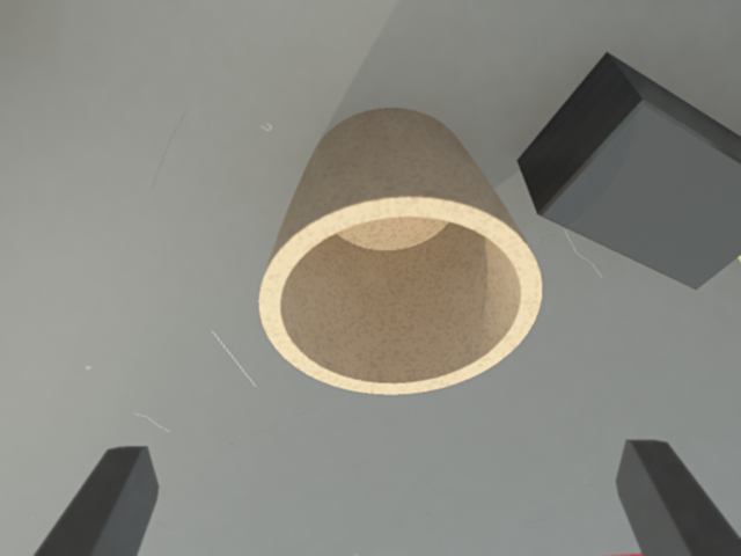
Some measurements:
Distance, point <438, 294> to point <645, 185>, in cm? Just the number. 6.0
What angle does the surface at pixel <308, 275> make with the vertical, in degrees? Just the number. 10
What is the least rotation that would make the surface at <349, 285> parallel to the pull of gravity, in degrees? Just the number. 10
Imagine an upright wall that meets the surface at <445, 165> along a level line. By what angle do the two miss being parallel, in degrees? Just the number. 9
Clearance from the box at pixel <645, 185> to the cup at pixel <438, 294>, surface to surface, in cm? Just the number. 0.8
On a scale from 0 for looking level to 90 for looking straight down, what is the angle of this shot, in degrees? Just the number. 46
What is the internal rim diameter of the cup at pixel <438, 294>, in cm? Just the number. 5.5
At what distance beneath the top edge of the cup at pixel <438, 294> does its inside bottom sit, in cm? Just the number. 4.4
